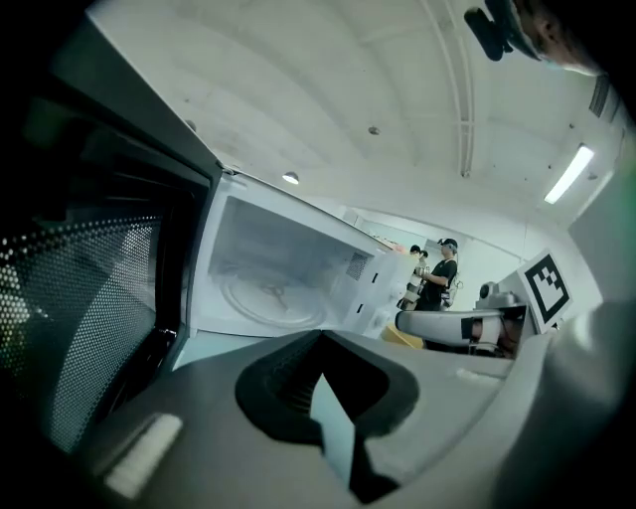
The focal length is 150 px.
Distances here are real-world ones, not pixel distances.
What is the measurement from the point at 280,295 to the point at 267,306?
0.214ft

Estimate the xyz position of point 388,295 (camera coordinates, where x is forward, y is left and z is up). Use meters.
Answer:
(0.308, -0.150, -0.089)

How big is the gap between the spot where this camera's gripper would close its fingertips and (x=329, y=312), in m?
0.246

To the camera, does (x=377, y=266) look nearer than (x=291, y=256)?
Yes

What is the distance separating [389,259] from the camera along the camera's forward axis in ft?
1.021

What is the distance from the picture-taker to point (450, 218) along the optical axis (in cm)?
241.8

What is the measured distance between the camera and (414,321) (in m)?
0.122

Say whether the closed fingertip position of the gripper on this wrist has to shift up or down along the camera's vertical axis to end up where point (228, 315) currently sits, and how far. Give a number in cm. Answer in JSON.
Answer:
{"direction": "down", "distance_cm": 4.2}

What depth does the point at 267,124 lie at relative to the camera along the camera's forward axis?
2.796 m

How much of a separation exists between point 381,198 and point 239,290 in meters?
3.729

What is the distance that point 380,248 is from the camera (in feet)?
0.970

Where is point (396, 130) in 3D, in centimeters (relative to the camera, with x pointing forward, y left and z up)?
(219.8, -145.3, 237.5)

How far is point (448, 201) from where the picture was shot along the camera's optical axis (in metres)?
2.438

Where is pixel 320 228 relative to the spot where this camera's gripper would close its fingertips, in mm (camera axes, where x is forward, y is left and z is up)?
(115, 7, 94)

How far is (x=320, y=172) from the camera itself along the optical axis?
4.193 meters

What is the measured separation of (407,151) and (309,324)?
381.7cm

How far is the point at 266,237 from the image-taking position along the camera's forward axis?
0.441m

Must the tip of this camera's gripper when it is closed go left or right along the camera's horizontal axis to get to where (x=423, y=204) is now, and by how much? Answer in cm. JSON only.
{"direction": "right", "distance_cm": 221.7}

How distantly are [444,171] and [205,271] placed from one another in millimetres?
4103

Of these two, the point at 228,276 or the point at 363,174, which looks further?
the point at 363,174

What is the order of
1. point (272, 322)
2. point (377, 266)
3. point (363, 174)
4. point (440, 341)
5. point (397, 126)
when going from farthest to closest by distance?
point (363, 174) → point (397, 126) → point (377, 266) → point (272, 322) → point (440, 341)

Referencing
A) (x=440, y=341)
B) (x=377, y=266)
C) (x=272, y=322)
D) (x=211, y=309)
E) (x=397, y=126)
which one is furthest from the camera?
(x=397, y=126)

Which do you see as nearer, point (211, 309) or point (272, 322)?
point (211, 309)

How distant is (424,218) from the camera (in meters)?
2.738

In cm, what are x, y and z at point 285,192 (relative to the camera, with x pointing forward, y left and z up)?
(18.4, 4.4, 8.1)

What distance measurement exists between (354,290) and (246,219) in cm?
34.5

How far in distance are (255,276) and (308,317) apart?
7.39 inches
